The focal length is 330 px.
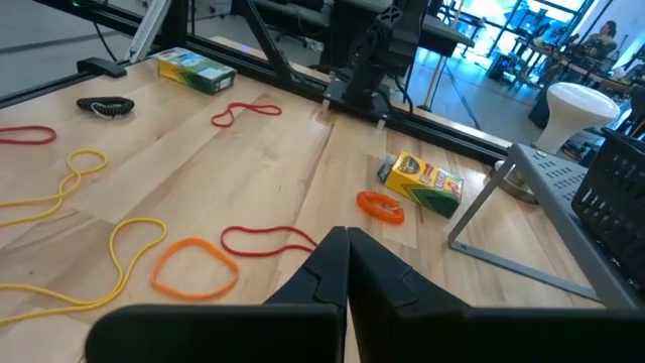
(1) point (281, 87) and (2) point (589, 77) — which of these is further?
(2) point (589, 77)

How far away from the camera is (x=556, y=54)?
3937 mm

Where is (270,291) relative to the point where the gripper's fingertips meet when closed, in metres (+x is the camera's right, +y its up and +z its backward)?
(-0.050, -0.068, -0.153)

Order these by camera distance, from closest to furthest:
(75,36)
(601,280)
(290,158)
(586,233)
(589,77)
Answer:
(601,280) → (586,233) → (290,158) → (75,36) → (589,77)

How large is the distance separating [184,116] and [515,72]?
4.942 m

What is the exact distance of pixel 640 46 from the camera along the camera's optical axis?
3.551 meters

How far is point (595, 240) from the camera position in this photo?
0.636 feet

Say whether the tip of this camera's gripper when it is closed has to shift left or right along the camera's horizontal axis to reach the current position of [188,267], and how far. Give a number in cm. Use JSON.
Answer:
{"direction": "left", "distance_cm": 11.4}

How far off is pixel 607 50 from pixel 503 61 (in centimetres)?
105.0

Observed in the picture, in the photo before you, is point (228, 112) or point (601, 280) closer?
point (601, 280)

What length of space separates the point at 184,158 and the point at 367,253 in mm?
329

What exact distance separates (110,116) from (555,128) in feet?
2.040

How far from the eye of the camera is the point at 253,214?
12.93 inches

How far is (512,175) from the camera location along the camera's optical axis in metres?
0.549

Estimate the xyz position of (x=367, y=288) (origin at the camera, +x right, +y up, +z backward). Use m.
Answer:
(0.011, -0.025, -0.077)

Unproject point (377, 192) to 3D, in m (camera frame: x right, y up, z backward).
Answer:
(0.075, -0.011, -0.428)

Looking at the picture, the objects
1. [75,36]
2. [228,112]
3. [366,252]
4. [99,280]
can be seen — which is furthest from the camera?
[75,36]

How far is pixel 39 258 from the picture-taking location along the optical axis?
22.9cm

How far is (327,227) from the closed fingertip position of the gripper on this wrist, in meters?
0.236

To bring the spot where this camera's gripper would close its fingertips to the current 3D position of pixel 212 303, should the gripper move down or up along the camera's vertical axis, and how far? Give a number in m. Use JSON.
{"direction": "down", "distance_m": 0.069}

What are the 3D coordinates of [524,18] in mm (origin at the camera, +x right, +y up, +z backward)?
(2528, 2040, -3987)

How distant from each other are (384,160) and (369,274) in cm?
43.5

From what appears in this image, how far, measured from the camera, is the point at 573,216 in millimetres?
214

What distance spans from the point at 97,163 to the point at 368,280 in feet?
1.112

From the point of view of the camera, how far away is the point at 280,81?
23.85 inches

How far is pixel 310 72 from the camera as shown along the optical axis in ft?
2.333

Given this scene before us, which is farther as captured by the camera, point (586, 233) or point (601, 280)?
point (586, 233)
